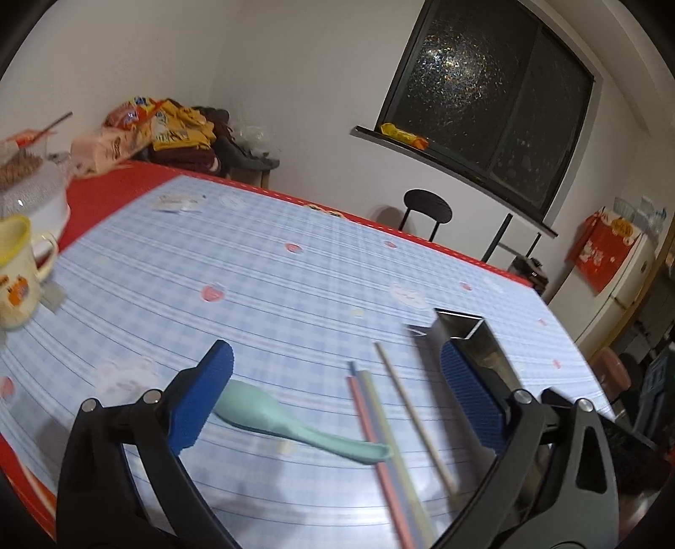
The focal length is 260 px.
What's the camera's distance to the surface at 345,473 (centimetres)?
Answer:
15.4 cm
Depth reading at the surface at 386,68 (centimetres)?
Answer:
94.9 cm
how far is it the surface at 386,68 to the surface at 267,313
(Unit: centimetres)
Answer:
125.9 cm
